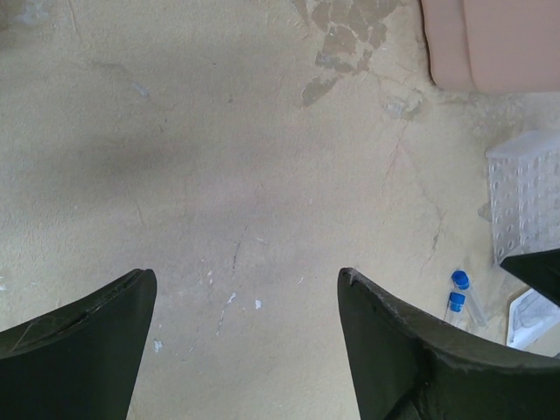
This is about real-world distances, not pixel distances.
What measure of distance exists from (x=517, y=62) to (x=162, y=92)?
219mm

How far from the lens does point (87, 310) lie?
3.68 inches

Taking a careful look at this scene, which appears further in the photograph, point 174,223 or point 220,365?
point 220,365

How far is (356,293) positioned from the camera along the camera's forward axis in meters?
0.121

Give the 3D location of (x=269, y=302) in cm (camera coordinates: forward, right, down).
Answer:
(26.6, -0.7, 6.5)

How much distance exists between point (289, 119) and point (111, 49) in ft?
0.371

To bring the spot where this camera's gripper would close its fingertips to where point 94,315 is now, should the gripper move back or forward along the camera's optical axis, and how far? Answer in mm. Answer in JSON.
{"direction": "back", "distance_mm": 56}

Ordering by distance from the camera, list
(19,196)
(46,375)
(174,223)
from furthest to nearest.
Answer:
(174,223) > (19,196) > (46,375)

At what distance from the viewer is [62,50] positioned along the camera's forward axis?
17.7 centimetres

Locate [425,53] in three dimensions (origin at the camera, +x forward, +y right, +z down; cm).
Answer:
(30.6, 11.7, -12.5)

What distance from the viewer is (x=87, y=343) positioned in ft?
0.285

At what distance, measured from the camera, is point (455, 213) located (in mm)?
363

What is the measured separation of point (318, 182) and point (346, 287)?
0.481 ft

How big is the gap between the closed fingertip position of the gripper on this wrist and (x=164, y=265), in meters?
0.092

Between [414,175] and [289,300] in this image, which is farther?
[414,175]

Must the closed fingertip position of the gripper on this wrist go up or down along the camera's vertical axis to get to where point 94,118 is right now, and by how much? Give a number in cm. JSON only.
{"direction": "up", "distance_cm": 7.3}

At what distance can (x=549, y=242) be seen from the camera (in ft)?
1.554

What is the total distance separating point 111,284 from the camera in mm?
116

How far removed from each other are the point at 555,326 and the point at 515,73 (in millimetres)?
435

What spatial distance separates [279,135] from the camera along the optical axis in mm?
248

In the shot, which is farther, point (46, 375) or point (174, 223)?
point (174, 223)

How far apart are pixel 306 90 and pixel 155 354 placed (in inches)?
7.70

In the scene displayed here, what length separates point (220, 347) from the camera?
0.251 m

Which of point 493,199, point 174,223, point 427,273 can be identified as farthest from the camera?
point 493,199

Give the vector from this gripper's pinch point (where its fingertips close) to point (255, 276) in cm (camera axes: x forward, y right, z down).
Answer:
(10.9, -0.3, 1.9)

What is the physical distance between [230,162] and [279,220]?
54 millimetres

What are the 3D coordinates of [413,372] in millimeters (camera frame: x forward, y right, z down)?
(76, 27, 33)
